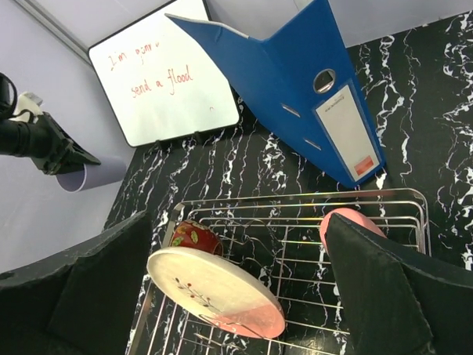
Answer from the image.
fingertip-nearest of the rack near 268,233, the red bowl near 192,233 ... the red bowl
